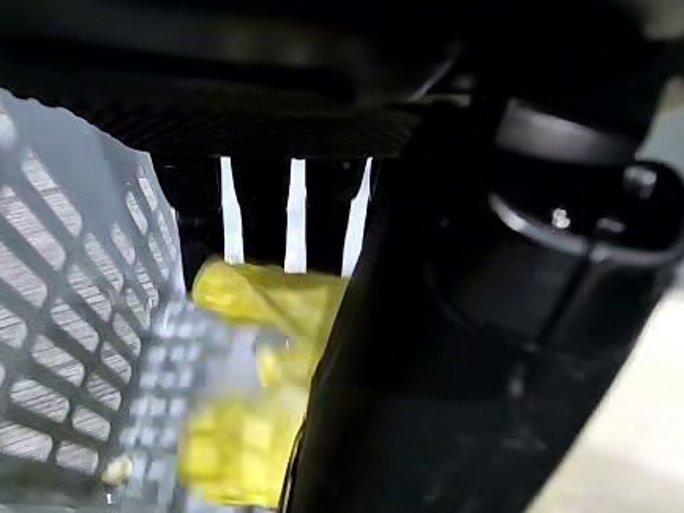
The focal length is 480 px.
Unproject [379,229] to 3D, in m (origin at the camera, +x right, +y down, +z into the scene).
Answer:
(0.005, -0.004, 0.068)

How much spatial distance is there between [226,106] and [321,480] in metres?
0.061

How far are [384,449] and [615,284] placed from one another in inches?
1.44

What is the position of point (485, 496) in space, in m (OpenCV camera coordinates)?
(0.021, 0.035, 0.070)

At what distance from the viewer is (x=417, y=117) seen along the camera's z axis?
0.216 feet

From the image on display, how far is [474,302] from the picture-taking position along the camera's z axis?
0.183ft

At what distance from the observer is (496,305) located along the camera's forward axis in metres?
0.055

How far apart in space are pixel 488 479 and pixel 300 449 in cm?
3.5

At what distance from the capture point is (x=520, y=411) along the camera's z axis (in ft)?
0.201

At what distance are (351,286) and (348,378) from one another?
1.4cm

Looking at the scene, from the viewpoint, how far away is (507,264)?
53 millimetres

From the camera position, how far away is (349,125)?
7.5 centimetres

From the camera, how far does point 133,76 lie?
5.5cm

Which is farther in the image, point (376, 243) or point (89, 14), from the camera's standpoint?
point (376, 243)

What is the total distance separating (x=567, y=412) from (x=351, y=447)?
0.030 meters

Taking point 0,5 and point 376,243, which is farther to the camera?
point 376,243

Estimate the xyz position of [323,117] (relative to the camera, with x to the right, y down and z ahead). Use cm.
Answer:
(-0.3, -2.0, 7.2)

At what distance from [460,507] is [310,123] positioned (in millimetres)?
62

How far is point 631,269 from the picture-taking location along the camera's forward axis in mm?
52

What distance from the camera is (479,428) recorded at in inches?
2.49
